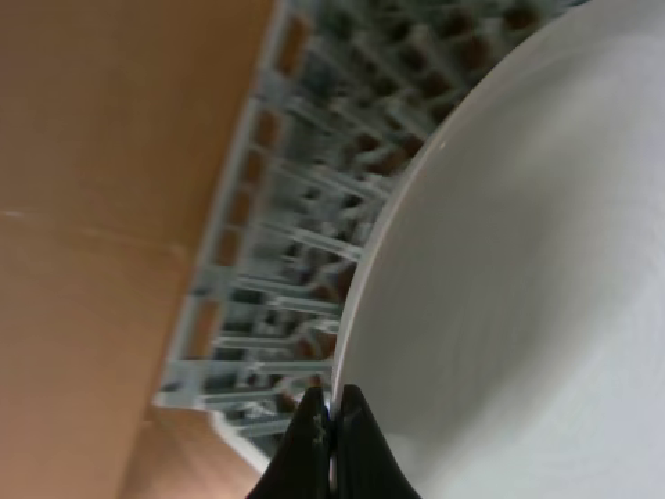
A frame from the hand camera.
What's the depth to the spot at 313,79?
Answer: roughly 432 millimeters
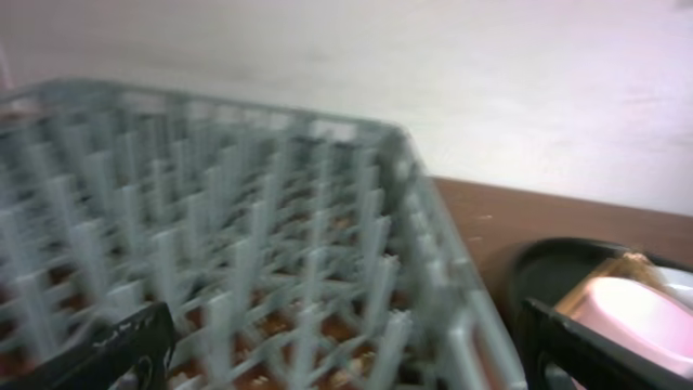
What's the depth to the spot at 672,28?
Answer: roughly 536 millimeters
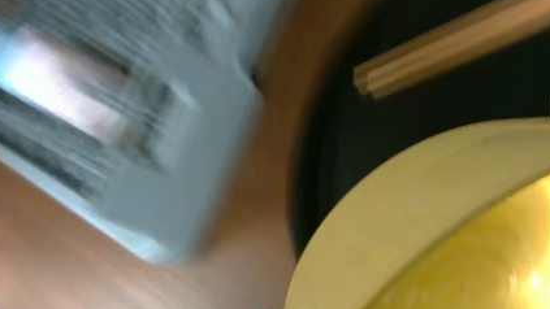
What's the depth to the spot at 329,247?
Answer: roughly 93 millimeters
